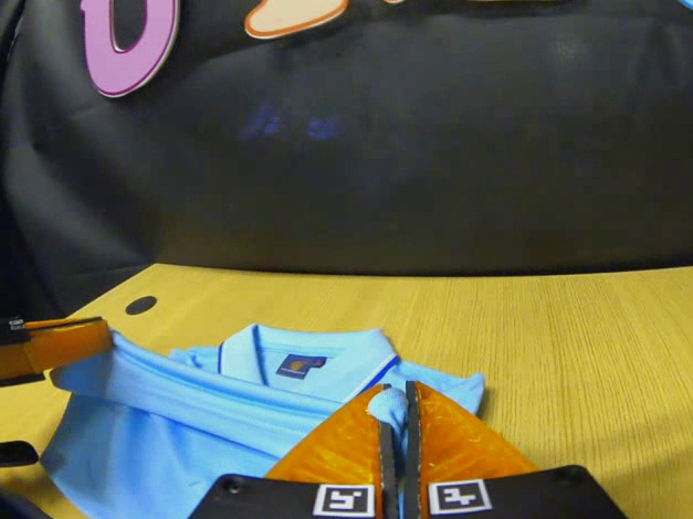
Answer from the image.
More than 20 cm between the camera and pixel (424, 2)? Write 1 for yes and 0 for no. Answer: 1
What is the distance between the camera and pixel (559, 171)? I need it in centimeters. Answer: That's 30.4 cm.
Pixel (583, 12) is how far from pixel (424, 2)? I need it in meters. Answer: Estimated: 0.166 m.
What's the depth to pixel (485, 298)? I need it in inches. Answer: Estimated at 13.8 in.
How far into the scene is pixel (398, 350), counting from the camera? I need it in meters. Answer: Its depth is about 0.304 m.
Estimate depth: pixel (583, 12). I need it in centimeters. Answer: Somewhere near 20.7 cm.
